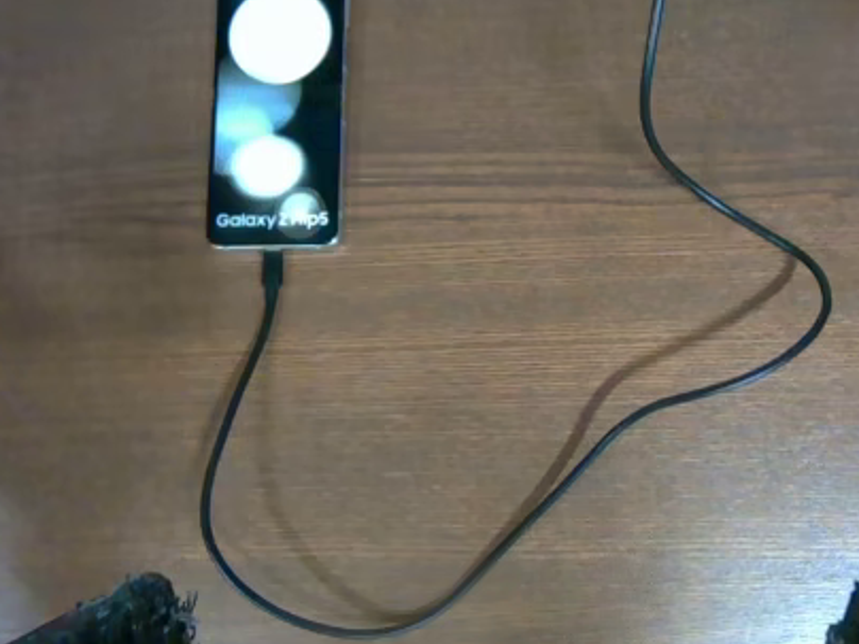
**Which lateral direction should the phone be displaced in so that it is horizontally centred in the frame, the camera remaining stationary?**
right

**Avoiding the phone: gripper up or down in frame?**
down

